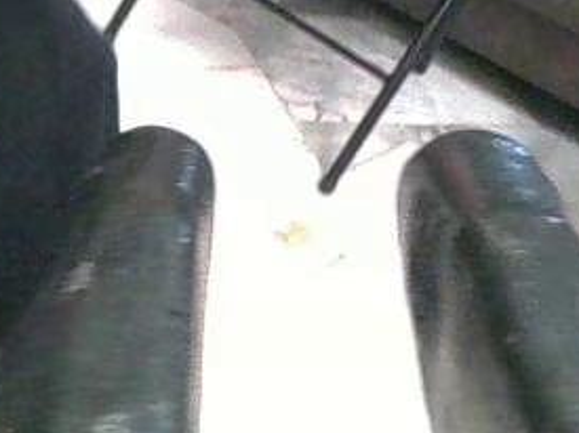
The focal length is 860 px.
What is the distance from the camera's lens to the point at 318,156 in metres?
1.217

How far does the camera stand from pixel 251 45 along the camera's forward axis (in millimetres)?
1333

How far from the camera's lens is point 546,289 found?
69 mm

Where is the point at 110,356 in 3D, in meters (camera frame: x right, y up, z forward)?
(-0.013, -0.010, 0.062)

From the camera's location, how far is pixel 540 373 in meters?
0.064

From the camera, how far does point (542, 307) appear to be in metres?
0.067

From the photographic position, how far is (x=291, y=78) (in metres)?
1.313

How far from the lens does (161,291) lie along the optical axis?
0.225 ft

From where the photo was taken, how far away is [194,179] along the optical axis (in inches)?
3.58

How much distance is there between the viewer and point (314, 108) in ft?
4.214
